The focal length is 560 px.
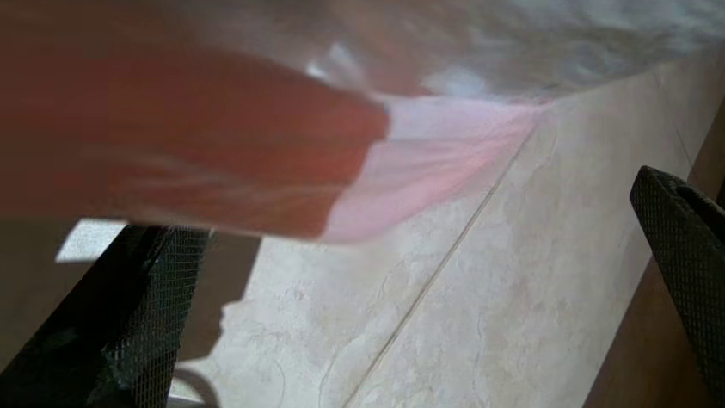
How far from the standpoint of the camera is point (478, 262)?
369mm

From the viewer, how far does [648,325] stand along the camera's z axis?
20.03 inches

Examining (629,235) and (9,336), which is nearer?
(9,336)

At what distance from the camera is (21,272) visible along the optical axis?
0.757 ft

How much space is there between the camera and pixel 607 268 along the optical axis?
0.459m

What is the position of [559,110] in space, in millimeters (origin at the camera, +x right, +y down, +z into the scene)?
(149, -70, 412)

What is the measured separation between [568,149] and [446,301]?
0.160 metres

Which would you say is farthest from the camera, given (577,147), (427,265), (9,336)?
(577,147)

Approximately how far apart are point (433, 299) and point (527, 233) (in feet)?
0.318

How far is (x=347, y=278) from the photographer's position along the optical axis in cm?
31.4

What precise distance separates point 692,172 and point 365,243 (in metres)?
0.431

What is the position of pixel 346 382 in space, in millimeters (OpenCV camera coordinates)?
(-9, 102, 319)

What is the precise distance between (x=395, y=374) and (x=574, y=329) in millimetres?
178

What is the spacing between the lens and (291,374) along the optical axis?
0.299m

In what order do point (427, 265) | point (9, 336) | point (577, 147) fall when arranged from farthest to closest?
1. point (577, 147)
2. point (427, 265)
3. point (9, 336)

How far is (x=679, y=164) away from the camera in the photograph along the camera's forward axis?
1.795ft

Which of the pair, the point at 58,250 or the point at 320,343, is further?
the point at 320,343

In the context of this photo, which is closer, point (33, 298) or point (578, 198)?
point (33, 298)

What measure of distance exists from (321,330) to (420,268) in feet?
0.241

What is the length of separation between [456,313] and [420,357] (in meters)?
0.037

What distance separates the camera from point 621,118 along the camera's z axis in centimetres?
46.1

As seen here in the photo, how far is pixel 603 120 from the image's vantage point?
0.445m

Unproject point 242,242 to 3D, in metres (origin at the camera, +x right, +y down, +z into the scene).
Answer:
(-0.059, 0.019, 0.278)
